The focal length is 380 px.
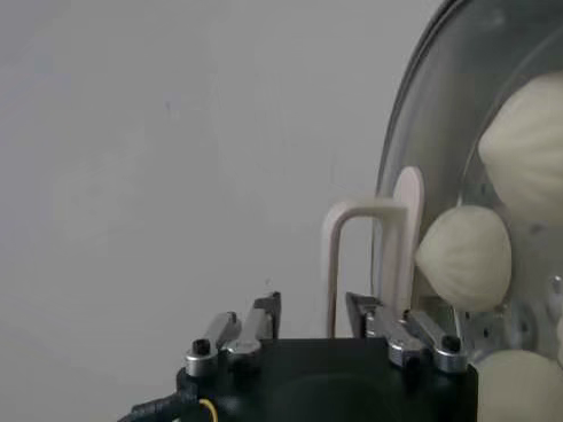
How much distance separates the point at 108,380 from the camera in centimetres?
51.6

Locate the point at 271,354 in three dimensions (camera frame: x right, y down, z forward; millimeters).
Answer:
(-4, 62, 161)

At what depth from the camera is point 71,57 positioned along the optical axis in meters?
0.489

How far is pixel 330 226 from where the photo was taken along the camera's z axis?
8.68 inches

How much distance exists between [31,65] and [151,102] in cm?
16.0

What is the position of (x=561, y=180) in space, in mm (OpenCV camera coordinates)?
(125, -14, 162)

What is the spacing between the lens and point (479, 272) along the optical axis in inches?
9.44

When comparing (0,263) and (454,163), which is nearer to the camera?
(454,163)

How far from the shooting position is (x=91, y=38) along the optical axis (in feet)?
1.598

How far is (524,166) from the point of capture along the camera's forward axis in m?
0.170

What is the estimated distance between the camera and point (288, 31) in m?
0.482

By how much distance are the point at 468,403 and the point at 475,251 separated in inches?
5.12

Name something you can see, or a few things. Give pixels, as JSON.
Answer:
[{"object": "cream handle", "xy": [331, 258]}]

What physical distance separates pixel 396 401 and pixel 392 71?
1.459 ft

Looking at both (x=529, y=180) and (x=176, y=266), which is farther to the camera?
(x=176, y=266)

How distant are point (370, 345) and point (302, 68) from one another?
402mm

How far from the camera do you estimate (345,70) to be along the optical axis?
48.6 cm

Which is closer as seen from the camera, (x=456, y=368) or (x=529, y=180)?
(x=456, y=368)
